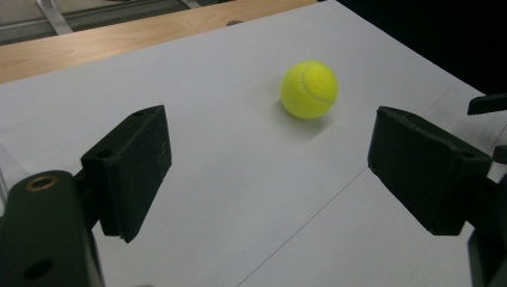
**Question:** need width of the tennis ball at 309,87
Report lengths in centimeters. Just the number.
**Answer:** 6.2

